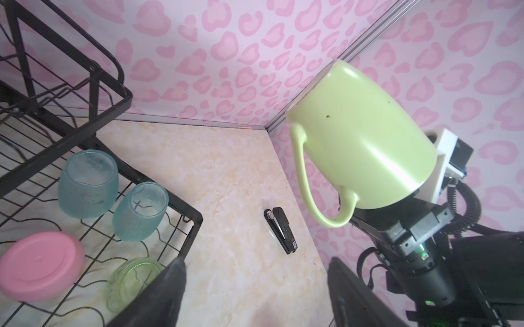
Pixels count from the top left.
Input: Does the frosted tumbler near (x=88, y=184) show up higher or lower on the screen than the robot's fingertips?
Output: higher
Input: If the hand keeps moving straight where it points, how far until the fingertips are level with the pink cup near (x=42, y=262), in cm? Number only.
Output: 7.9
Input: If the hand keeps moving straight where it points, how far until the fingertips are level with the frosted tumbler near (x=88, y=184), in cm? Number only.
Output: 15.5
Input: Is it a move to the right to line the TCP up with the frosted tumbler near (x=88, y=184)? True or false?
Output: false
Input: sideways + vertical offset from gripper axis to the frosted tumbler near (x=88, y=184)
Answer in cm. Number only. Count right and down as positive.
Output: -22.8, 5.0
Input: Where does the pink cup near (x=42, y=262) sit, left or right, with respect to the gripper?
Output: left
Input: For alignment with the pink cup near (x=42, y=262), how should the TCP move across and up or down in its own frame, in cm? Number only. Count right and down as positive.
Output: -23.8, 9.9
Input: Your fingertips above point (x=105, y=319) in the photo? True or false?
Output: true
